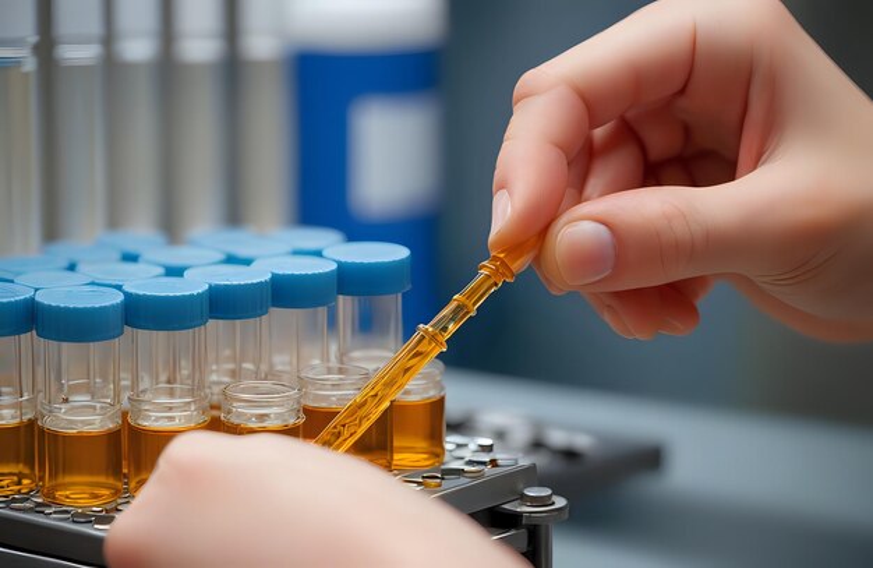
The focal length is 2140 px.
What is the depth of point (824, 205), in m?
0.520
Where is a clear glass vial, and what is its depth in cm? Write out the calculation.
Pixel: (80, 395)
Endpoints: (80, 286), (80, 504)
Size in the image = 504 - 286 = 218 px
Real size ≈ 4.8 cm
Distance from the camera = focal length × real size / size in the image = 2140 × 4.8 / 218 = 47.1 cm
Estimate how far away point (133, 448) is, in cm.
47.6
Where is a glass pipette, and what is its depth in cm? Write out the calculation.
Pixel: (424, 348)
Endpoints: (327, 445), (536, 236)
Size in the image = √((536 - 327)² + (445 - 236)²) = 296 px
Real size ≈ 6.7 cm
Distance from the camera = focal length × real size / size in the image = 2140 × 6.7 / 296 = 48.4 cm
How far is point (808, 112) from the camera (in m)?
0.534
